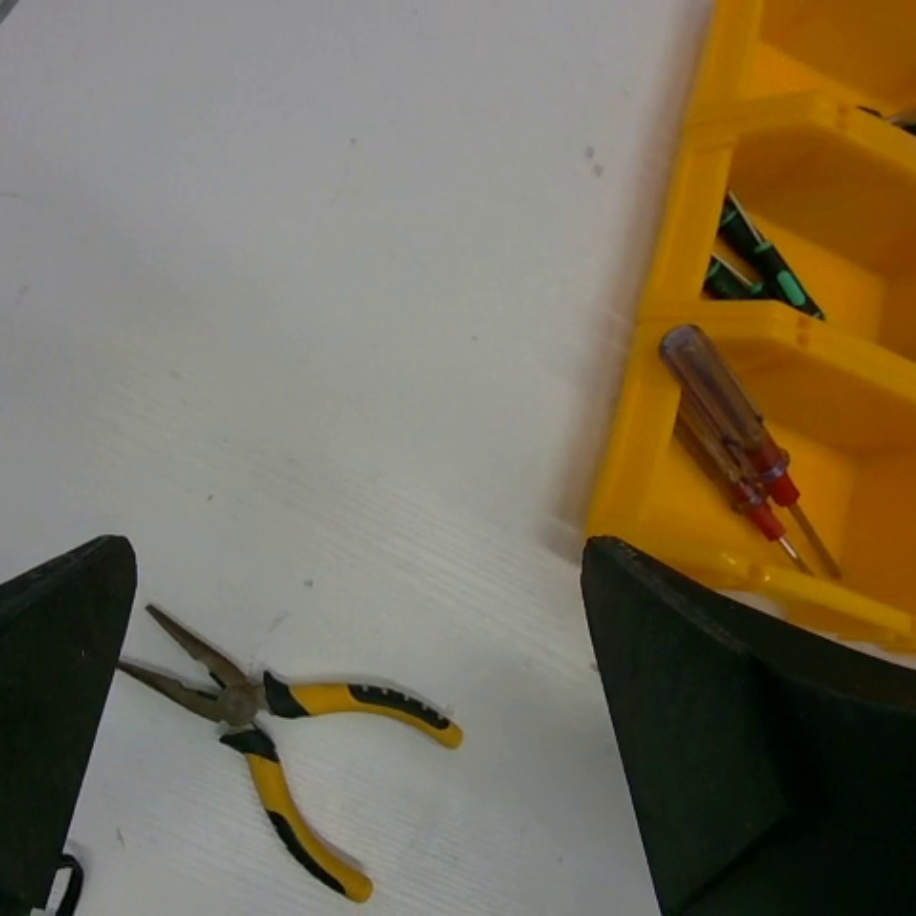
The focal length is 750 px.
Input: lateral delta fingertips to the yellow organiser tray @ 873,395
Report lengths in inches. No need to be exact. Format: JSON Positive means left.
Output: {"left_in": -10}
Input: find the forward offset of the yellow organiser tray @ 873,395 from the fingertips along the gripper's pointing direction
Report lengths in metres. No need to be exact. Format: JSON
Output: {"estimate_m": 0.17}
